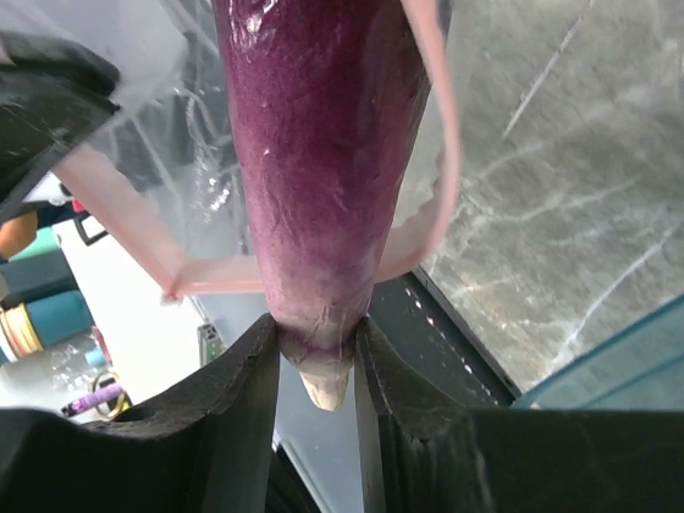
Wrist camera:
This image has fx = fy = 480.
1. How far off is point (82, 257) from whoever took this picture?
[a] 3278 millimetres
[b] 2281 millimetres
[b]
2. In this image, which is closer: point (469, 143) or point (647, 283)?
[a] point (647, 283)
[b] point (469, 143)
[a]
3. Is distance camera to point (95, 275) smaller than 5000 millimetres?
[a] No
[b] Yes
[b]
